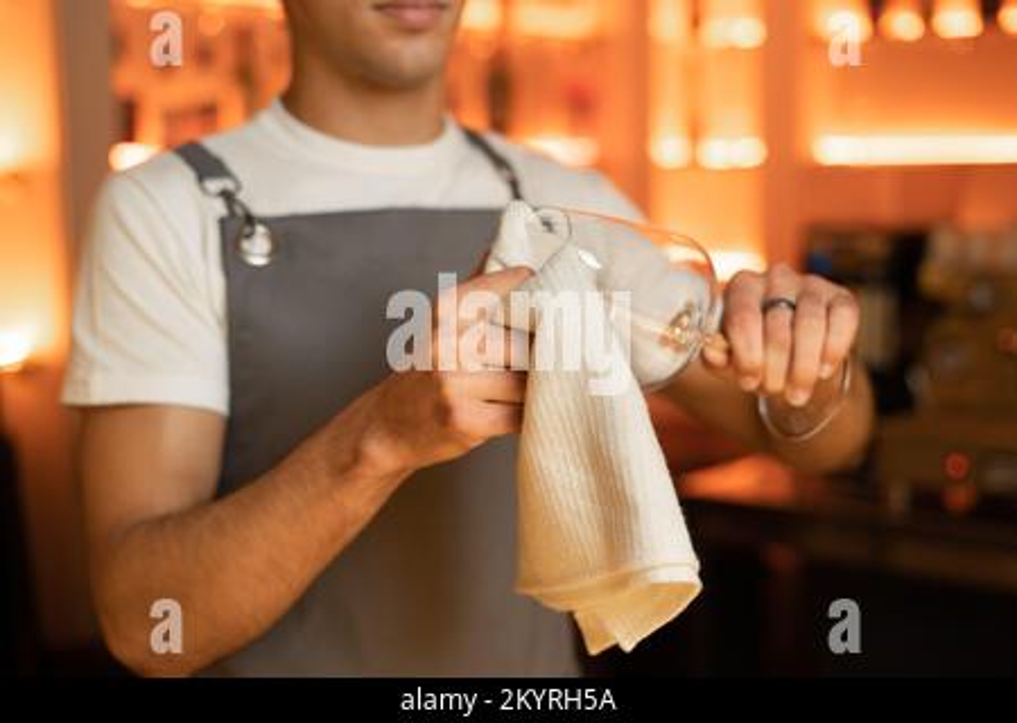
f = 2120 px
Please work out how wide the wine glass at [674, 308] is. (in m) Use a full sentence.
The wine glass at [674, 308] is approximately 0.08 m in width.
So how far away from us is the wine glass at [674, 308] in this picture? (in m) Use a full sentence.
The camera is separated from the wine glass at [674, 308] by 1.42 m.
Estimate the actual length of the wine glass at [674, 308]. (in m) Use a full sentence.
In real life, the wine glass at [674, 308] is about 0.24 m long.
